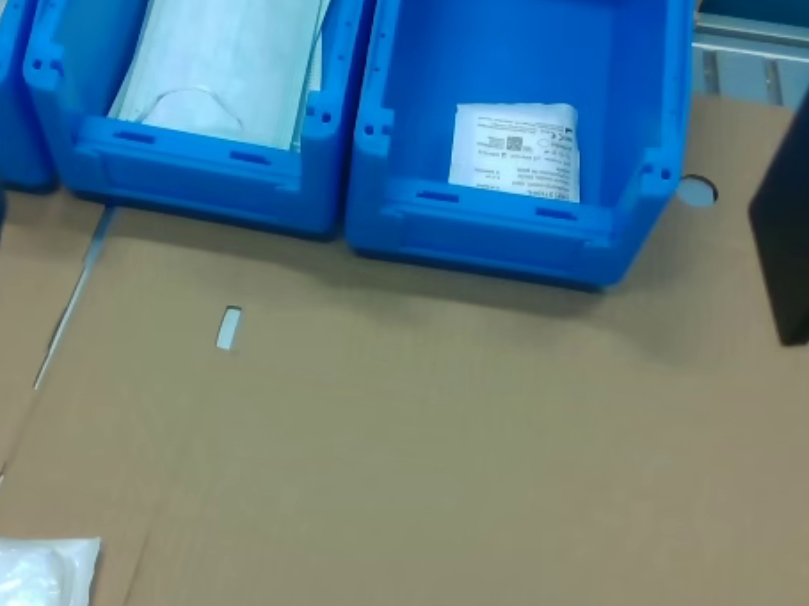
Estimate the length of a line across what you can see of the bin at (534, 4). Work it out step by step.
Actual span ≈ 14.9 cm
Edge pixels: (368, 66), (688, 102)
Span in the image = √((688 − 368)² + (102 − 66)²) = 322 px
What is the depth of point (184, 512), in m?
0.506
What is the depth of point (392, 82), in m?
0.652
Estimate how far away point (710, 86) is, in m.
0.715
